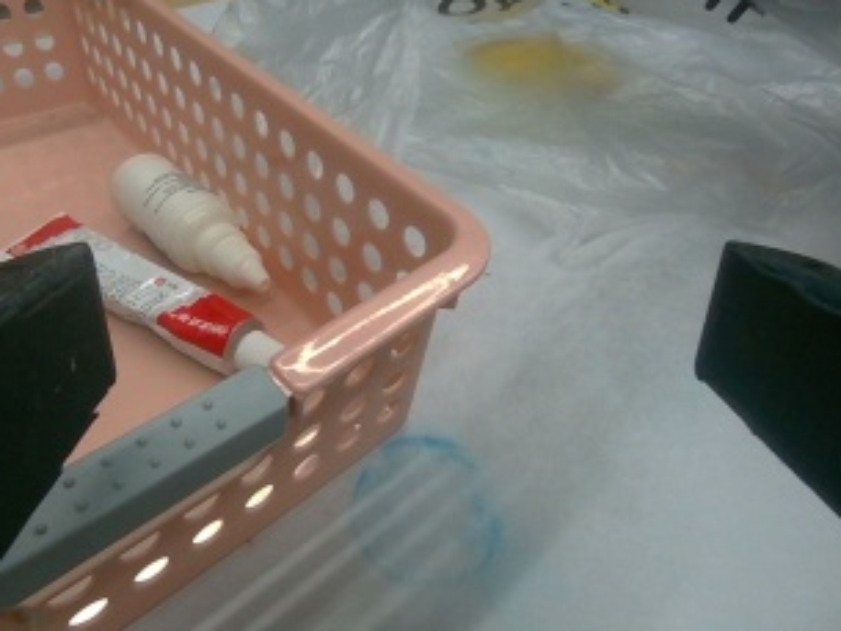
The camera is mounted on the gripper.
Q1. Let me know the depth of the small white bottle.
A) 0.678 m
B) 0.325 m
C) 0.225 m
D) 0.469 m
A1. C) 0.225 m

Q2. To grasp the small white bottle, what opening width is needed?
A) 0.048 m
B) 0.029 m
A2. B) 0.029 m

Q3. distance from the small white bottle at pixel (177, 210) to the red-and-white tube at pixel (202, 323)?
A) 0.075 m
B) 0.034 m
C) 0.051 m
D) 0.023 m
A3. C) 0.051 m

